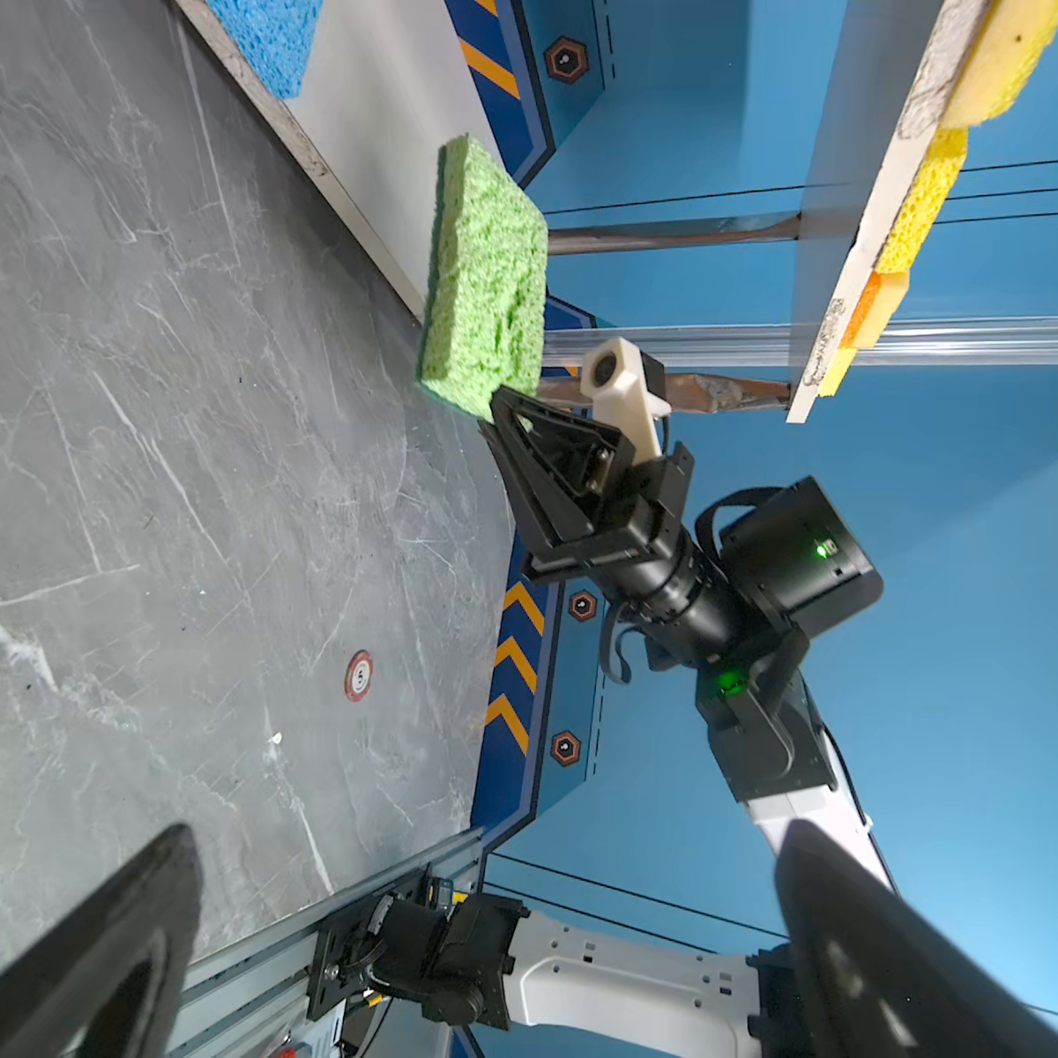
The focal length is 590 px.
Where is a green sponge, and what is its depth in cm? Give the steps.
Location: (480, 354)
Edges: (474, 414), (500, 165)
Apparent span = √((500 - 474)² + (414 - 165)²) = 250 px
Physical span ≈ 11.5 cm
Distance = focal length · physical span / apparent span = 590 · 11.5 / 250 = 27.1 cm
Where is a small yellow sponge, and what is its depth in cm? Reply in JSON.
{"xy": [1002, 71], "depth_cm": 21.0}
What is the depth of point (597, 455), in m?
0.316
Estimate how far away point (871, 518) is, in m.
0.819
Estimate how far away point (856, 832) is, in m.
0.344
